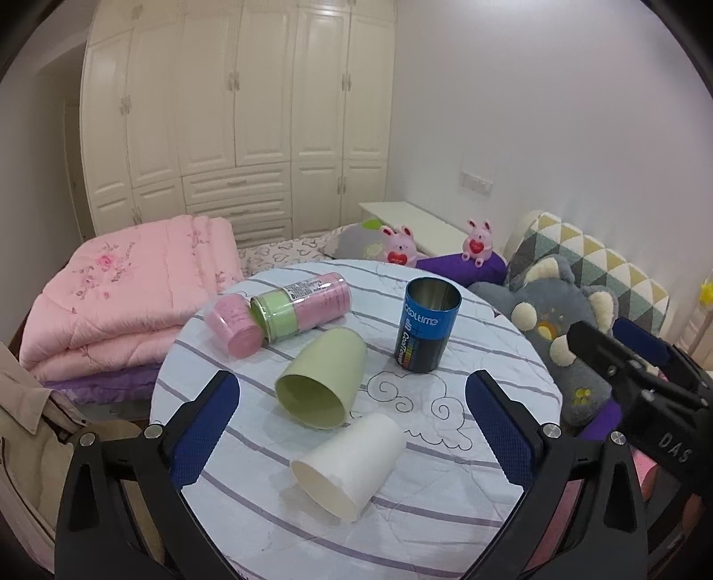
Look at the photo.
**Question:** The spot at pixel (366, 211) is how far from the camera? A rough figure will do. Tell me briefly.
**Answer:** Its depth is about 1.7 m.

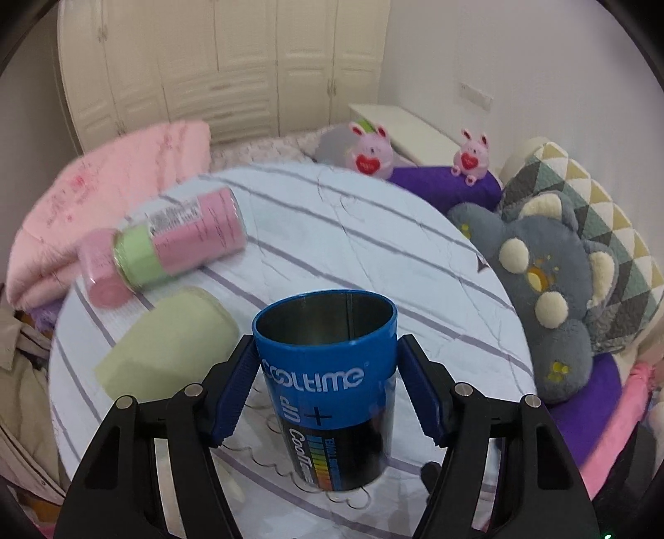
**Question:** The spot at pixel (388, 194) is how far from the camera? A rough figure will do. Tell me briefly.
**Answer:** Its depth is about 0.3 m.

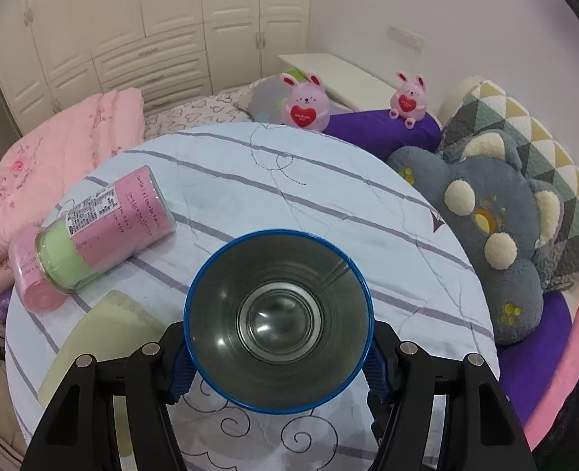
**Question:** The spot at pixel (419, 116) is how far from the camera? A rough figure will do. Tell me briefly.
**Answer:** Its depth is about 0.6 m.

